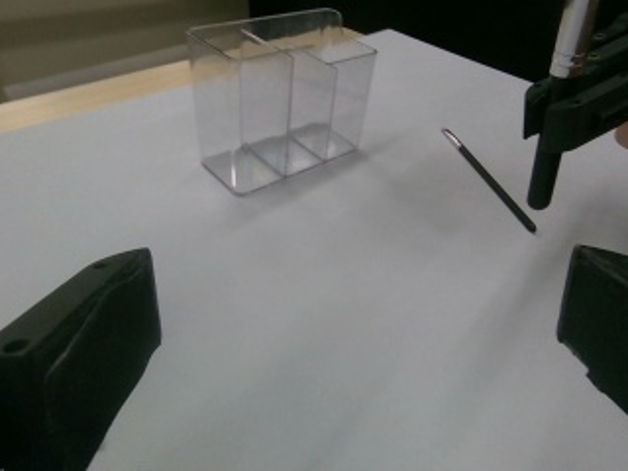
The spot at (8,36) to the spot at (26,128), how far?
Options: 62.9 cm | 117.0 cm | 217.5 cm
117.0 cm
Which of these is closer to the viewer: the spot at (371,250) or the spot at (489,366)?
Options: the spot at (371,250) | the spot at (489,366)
the spot at (489,366)
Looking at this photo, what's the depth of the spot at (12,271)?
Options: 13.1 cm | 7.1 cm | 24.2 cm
24.2 cm
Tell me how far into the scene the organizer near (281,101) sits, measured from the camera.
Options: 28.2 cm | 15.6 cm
28.2 cm
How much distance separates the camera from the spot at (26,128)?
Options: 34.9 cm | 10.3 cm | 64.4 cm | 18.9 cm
34.9 cm
